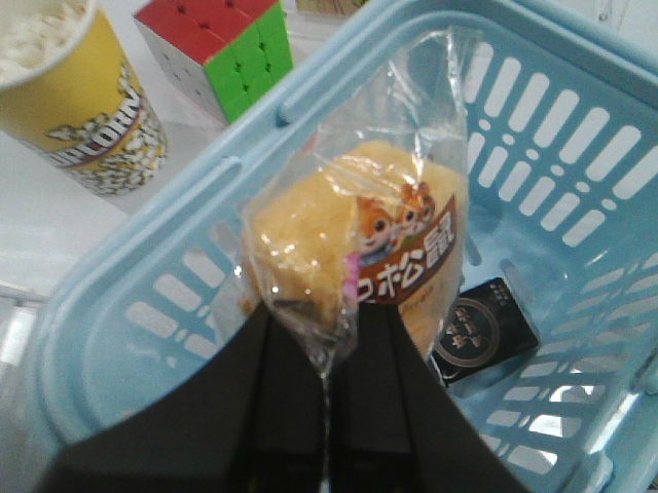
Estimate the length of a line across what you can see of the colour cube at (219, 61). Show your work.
Real size ≈ 11.9 cm
Edges: (158, 61), (291, 61)
Size in pixels = 291 − 158 = 133 px
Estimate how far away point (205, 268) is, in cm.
28.7
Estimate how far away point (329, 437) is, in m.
0.08
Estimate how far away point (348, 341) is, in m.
0.10
